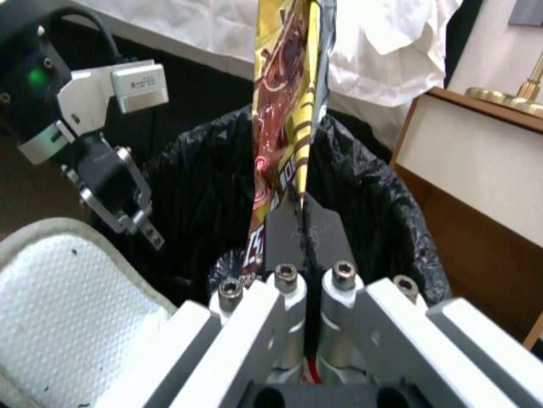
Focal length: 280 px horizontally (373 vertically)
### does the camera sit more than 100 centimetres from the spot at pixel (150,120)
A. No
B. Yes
A

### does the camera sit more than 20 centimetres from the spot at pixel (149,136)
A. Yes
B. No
A

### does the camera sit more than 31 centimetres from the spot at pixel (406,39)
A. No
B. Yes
B

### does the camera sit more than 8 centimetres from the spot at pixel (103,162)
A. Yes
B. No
A

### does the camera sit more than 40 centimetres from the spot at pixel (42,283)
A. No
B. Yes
A

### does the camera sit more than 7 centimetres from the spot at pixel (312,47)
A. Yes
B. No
A

